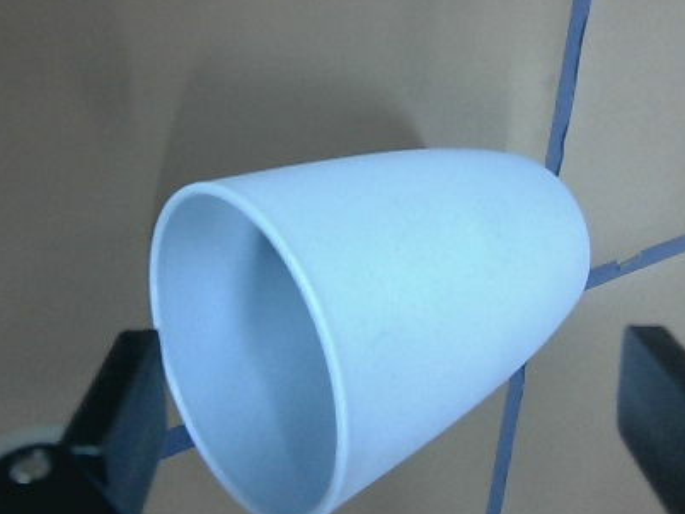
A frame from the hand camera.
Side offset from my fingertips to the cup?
left: 0.4in

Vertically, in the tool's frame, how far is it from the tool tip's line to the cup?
up: 0.4in

